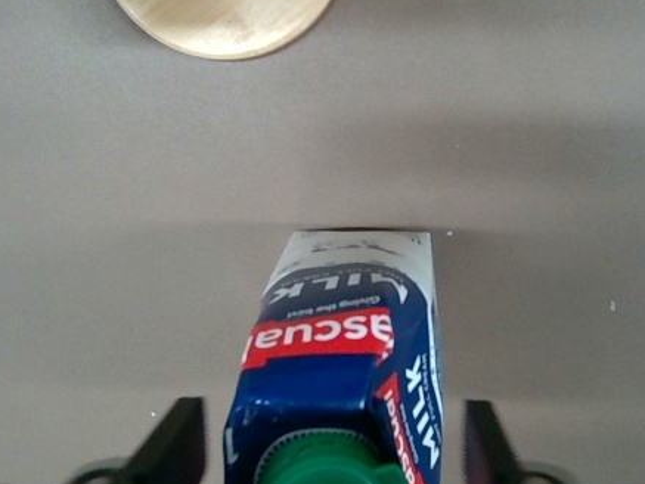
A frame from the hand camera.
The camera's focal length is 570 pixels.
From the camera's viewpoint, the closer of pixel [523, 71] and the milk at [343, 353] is the milk at [343, 353].
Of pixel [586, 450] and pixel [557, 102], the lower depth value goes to pixel [557, 102].
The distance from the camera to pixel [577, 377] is 31.9 centimetres.
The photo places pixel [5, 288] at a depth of 34.5 centimetres.
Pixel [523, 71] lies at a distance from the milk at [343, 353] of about 20.2 centimetres.
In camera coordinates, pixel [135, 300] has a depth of 33.8 centimetres.
